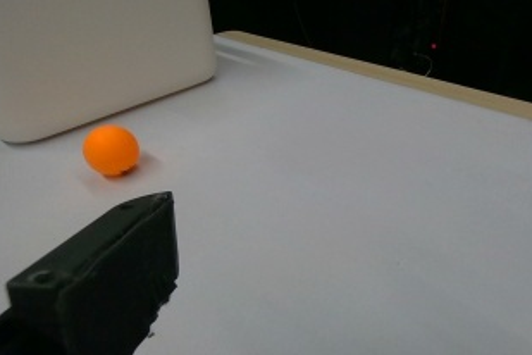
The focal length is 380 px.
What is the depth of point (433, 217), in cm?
24.9
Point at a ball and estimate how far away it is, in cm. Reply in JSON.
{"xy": [111, 150], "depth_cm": 28.6}
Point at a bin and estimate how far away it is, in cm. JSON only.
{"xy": [78, 47], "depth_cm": 34.1}
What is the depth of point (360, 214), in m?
0.255
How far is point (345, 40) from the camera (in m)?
1.564
